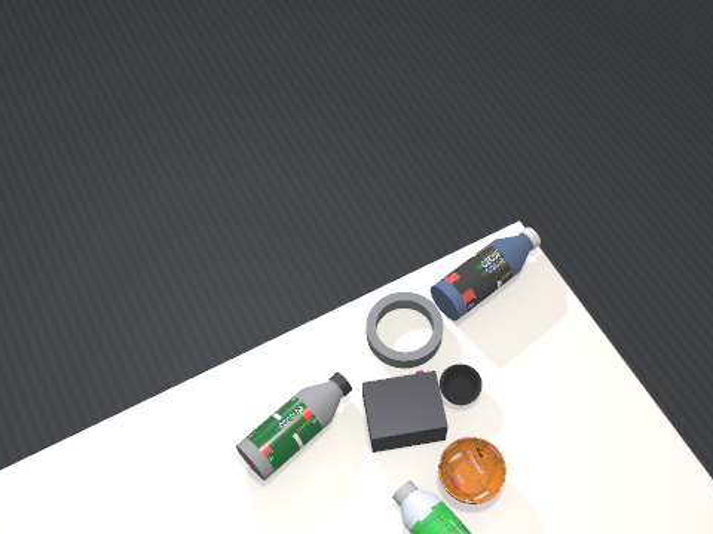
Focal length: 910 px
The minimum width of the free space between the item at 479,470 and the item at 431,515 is 1.2 centimetres.
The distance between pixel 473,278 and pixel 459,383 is 13.8 centimetres.
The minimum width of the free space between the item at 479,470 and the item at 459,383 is 4.7 centimetres.
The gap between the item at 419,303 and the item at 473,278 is 0.9 centimetres.
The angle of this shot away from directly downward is 30°.
